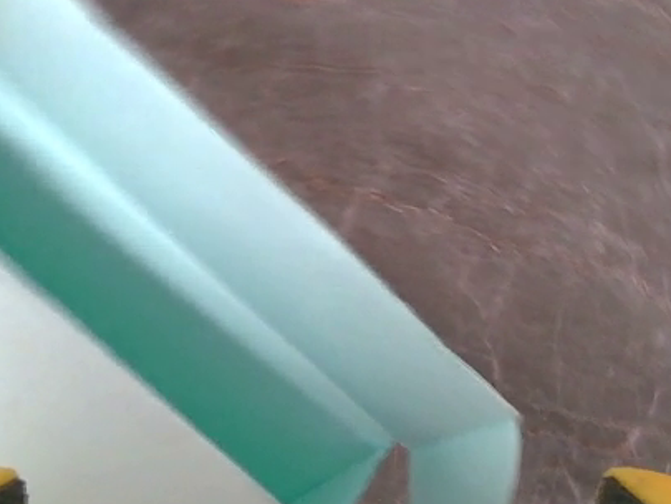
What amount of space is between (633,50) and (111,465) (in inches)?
11.87

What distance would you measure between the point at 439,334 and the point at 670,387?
88 millimetres

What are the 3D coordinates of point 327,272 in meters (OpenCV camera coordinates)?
(-0.002, 0.004, 0.134)

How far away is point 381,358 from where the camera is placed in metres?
0.142

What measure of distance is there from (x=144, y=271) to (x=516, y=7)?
9.77 inches

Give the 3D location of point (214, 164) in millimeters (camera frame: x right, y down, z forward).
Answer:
(-25, -18, 130)

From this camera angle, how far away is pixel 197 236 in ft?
0.477

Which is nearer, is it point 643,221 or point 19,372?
point 19,372

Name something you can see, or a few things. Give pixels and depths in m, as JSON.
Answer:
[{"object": "box", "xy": [20, 360], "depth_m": 0.116}]

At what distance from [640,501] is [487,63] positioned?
25.7 cm

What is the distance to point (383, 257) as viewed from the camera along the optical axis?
266mm

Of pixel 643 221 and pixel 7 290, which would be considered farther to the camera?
pixel 643 221

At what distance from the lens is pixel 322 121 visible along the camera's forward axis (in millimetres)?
292

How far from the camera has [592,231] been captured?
274 mm

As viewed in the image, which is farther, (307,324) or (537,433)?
(537,433)

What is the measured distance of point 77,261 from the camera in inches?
6.14

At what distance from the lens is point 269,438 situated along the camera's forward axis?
0.165 meters

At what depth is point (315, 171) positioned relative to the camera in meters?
0.281
